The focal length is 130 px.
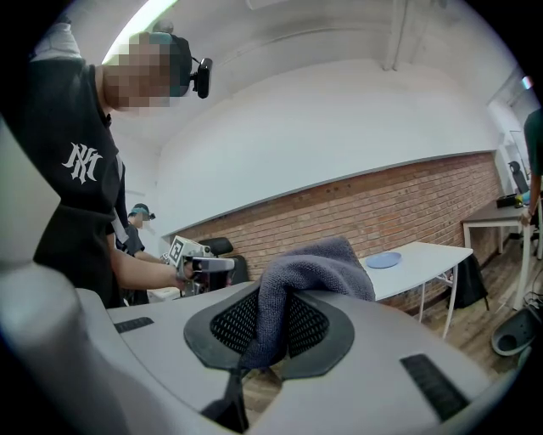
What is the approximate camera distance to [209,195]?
1.255m

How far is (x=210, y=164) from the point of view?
1.291 m

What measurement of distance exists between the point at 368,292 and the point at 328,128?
1.259m

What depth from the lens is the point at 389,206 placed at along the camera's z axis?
0.843 m

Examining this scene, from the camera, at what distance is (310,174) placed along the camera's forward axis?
3.107ft

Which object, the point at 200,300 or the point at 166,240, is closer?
the point at 200,300

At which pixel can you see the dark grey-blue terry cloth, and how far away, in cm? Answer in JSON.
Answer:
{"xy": [316, 265], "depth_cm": 8.1}

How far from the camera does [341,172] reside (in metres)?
0.871

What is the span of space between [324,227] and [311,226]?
10.7 centimetres

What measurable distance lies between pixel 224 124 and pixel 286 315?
5.942ft

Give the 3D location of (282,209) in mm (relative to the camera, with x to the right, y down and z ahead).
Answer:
(105, -83, 1148)

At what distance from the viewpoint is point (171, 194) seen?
149.9 cm

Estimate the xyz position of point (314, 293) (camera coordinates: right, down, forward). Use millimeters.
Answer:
(30, 51, 77)

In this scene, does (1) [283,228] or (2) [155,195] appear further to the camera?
(2) [155,195]

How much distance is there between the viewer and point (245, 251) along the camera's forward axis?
4.037 feet

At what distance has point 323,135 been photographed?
930 mm

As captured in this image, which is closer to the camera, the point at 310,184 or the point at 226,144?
the point at 310,184

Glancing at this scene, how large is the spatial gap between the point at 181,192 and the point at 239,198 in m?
0.907
